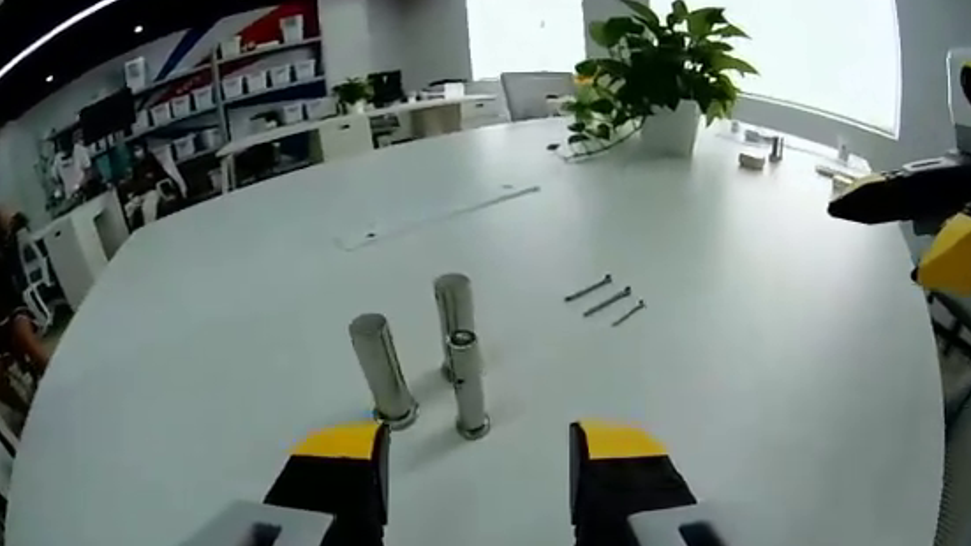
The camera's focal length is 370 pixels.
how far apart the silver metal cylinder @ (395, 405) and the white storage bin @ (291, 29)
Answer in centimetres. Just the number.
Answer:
560.2
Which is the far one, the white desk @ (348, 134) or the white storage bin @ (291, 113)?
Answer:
white storage bin
